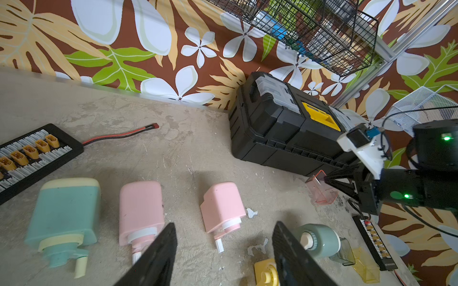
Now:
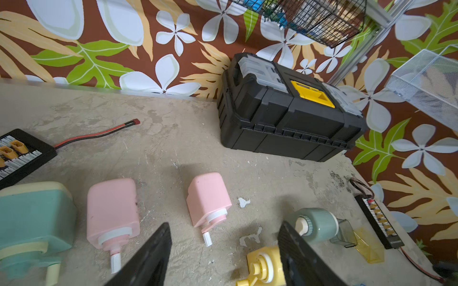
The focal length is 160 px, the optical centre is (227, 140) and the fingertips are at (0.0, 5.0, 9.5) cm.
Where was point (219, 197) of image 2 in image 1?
[235, 206]
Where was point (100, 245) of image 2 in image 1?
[129, 242]
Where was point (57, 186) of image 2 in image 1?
[94, 182]
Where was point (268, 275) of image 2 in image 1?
[277, 284]
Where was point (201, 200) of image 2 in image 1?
[219, 208]
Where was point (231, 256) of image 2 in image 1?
[240, 264]
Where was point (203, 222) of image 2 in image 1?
[216, 228]
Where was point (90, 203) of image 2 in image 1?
[123, 201]
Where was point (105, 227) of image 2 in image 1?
[136, 226]
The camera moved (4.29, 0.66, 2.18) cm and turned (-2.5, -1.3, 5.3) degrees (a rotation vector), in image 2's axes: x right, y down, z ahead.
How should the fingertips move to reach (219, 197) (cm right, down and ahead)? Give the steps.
Same point in image 1: (235, 206)
Lens distortion: small
With the camera's turn undone = (235, 206) rotated by (2.5, 1.3, -5.3) degrees = (244, 197)
Disparity in x = 244 - 219 = 25 px
Pixels from centre = 244 - 227 = 17 px
Depth = (focal length * move right - pixels from centre * move ahead) / disparity = (160 * 4.29 - 17 * 2.18) / 25 = (686.4 - 37.06) / 25 = 649.34 / 25 = 26.0 cm
Right of the camera: about -1.2 cm
Down from the camera: about 8.6 cm
Offset = (right, down, depth) - fingertips = (-1.2, 8.6, 26.0) - (0.0, 5.0, 9.5) = (-1.2, 3.6, 16.5) cm
Is that point where the fingertips would close? no
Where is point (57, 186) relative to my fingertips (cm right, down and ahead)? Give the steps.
Same point in image 1: (94, 182)
Lens distortion: small
With the camera's turn undone = (94, 182) rotated by (2.5, 1.3, -5.3) degrees = (106, 185)
Disparity in x = 106 - 57 = 49 px
Pixels from centre = 106 - 227 = -121 px
Depth = (focal length * move right - pixels from centre * move ahead) / disparity = (160 * 4.29 - (-121) * 2.18) / 49 = (686.4 - (-263.78)) / 49 = 950.18 / 49 = 19.4 cm
Right of the camera: about -20.7 cm
Down from the camera: about 5.2 cm
Offset = (right, down, depth) - fingertips = (-20.7, 5.2, 19.4) - (0.0, 5.0, 9.5) = (-20.7, 0.2, 9.9) cm
Is that point where the fingertips would close? no
